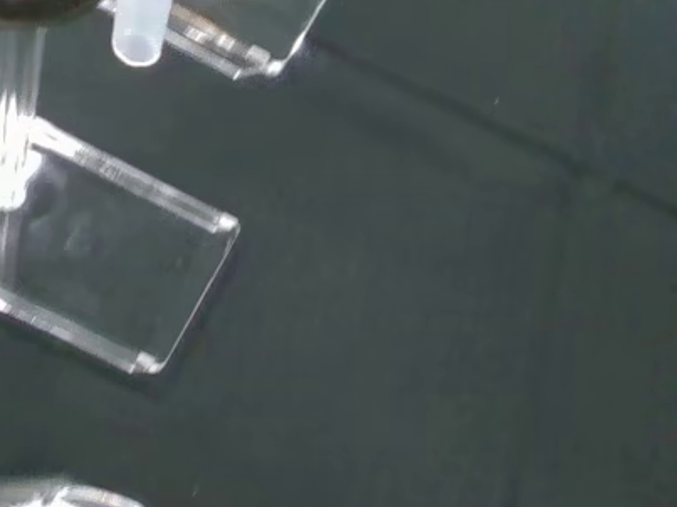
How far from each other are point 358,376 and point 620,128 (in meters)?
0.275

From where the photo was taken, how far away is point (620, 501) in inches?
19.55

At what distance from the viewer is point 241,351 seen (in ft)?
1.541

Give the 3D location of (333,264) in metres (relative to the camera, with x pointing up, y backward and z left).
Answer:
(-0.006, -0.516, 0.003)

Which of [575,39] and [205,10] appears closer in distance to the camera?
[205,10]

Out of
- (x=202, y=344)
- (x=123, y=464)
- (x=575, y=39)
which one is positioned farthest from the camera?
(x=575, y=39)

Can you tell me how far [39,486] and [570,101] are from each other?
1.363 ft

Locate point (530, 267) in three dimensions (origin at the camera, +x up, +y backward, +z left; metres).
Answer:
(-0.008, -0.561, -0.104)

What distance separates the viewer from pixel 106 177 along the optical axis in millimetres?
498

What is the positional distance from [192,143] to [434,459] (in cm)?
20.1

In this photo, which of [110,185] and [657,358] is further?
[657,358]

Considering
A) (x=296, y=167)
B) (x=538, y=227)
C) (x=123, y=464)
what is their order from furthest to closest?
(x=538, y=227), (x=296, y=167), (x=123, y=464)

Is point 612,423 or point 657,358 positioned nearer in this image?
point 612,423

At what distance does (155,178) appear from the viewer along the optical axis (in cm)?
50.7

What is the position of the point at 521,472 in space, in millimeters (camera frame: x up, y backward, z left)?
(-105, -485, -87)

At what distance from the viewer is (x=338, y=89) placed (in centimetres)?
58.7

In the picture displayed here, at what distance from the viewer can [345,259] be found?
52.1 centimetres

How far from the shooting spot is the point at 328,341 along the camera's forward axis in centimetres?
49.0

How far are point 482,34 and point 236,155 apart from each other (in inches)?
8.25

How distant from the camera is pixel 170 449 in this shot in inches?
16.98

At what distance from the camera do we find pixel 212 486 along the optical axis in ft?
1.406

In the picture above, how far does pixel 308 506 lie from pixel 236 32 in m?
0.279

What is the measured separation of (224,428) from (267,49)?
0.237 metres
